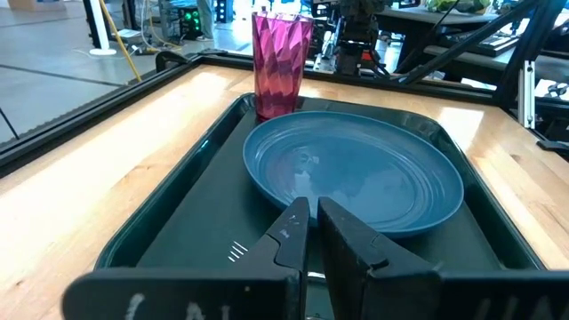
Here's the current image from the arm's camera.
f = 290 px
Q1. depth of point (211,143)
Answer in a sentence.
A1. It's about 14.7 inches away.

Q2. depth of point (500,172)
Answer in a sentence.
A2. It's about 16.8 inches away.

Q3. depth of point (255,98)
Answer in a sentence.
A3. It's about 19.0 inches away.

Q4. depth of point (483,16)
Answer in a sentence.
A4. It's about 39.9 inches away.

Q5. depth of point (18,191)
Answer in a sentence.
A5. It's about 11.8 inches away.

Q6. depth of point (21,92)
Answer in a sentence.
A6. It's about 92.9 inches away.

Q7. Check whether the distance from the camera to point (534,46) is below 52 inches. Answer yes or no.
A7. yes

